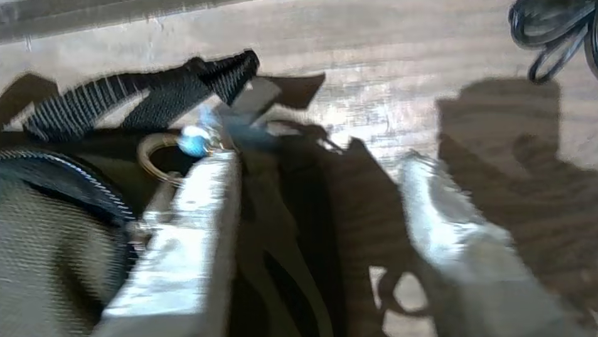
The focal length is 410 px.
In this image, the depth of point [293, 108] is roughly 26.6 centimetres.
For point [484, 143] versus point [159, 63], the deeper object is point [159, 63].
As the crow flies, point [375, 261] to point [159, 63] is 20.3 centimetres.
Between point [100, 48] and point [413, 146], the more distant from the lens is point [100, 48].
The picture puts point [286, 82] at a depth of 26.6 centimetres.
